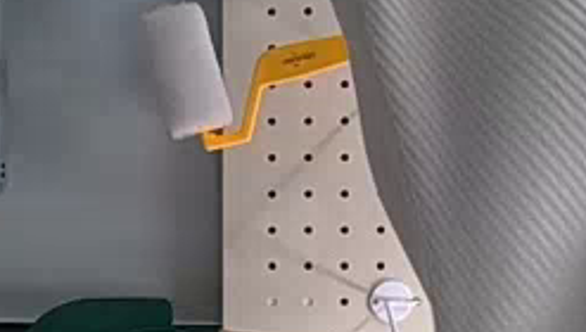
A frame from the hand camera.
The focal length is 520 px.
camera range to the surface at (245, 36)	41.6 cm.
nearest pick (the white paint roller at pixel (188, 74), the surface at (395, 262))	The white paint roller at pixel (188, 74).
camera-to-surface at (534, 96) distance	9.1 cm.
depth of the surface at (193, 186)	44.0 cm.
distance from camera to the surface at (53, 183)	43.9 cm.
the surface at (470, 145) distance from lens	9.7 cm.
the surface at (53, 183) / the white paint roller at pixel (188, 74) distance	20.4 cm.
the surface at (520, 326) depth estimate	9.0 cm.
